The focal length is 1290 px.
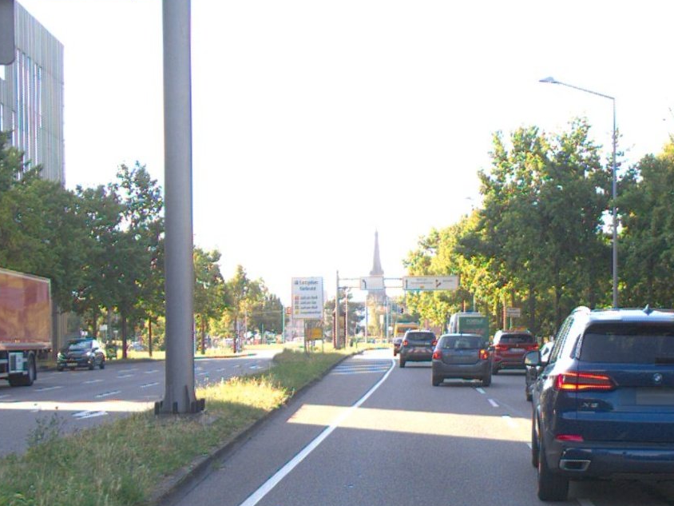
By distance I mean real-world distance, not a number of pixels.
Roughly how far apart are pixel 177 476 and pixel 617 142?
4073cm

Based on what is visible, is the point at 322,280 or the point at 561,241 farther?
the point at 322,280

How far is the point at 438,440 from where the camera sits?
18.4 metres

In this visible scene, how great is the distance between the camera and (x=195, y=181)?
1866 centimetres

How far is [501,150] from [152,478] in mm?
60642

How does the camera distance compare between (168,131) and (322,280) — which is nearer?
(168,131)

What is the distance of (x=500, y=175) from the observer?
70.5m

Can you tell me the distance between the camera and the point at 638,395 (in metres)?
10.2

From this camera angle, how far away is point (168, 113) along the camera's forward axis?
18595 millimetres

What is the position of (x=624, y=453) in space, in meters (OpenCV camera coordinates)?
(2.36, 1.56, 10.39)

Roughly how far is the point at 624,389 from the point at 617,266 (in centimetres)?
4128

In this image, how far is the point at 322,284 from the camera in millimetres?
64446

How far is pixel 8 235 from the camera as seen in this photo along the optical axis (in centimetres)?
6189

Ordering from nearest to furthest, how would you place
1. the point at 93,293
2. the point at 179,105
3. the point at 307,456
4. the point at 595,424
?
the point at 595,424
the point at 307,456
the point at 179,105
the point at 93,293

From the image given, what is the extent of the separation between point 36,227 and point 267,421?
41.1 metres

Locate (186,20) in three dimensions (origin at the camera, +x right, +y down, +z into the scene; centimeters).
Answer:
(-211, -313, 1869)

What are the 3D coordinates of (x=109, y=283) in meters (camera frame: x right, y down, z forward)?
(-14.04, 1.84, 81.05)

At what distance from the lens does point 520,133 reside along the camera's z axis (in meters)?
71.2

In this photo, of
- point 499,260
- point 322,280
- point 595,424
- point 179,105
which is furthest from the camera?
point 499,260

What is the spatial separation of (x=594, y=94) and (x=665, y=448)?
124 ft

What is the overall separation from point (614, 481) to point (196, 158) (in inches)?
383

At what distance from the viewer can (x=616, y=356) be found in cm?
1055

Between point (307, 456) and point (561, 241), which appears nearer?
point (307, 456)
